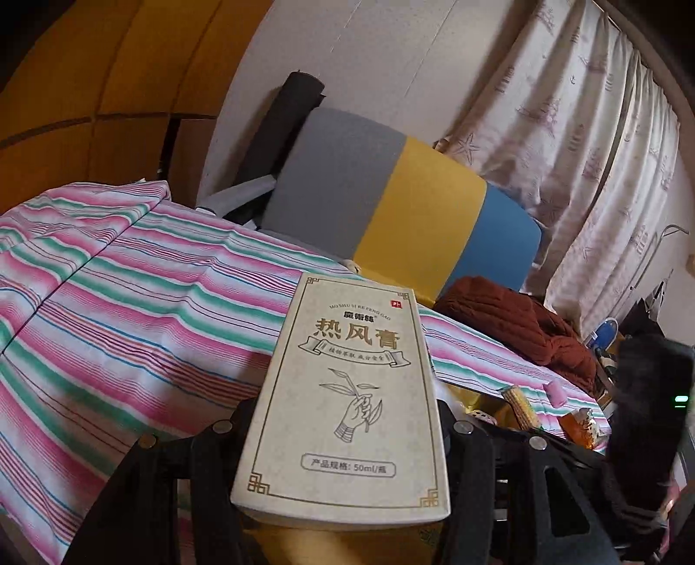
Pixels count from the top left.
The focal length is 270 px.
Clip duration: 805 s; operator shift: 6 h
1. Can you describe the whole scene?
A cream box with Chinese writing is held up in front by dark gripper jaws. Behind it are a pink, green and white cloth, a grey, yellow and blue cushion-like backrest, and a crumpled dark red fabric. Pale patterned curtains hang at the upper right, and brown panels fill the upper left.
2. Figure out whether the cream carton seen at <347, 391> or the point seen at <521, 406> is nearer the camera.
the cream carton
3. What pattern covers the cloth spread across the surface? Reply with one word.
Striped
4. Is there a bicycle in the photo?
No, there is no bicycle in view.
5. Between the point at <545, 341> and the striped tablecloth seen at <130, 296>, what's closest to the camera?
the striped tablecloth seen at <130, 296>
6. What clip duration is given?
The clip duration is 805 s.
